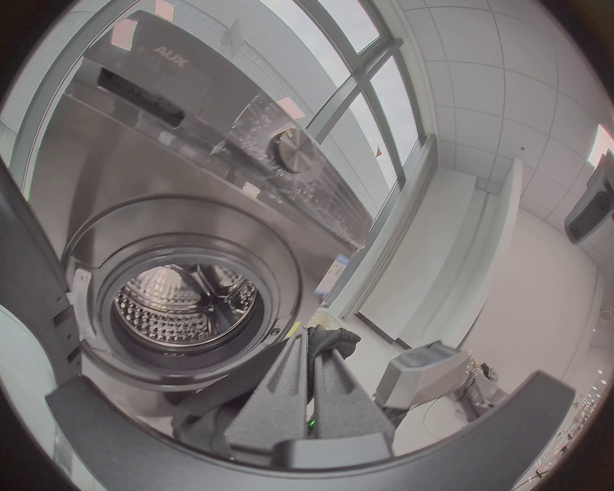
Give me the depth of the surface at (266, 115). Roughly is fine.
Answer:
About 6 in
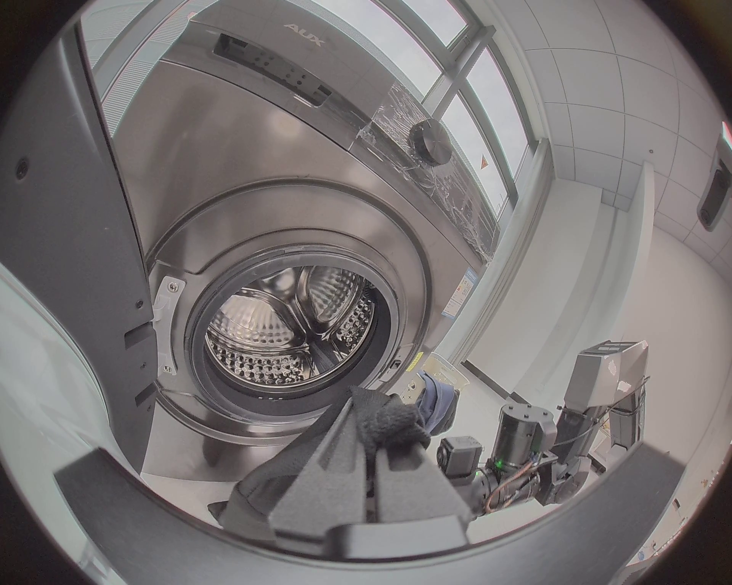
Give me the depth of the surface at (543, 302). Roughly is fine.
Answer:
About 69 in
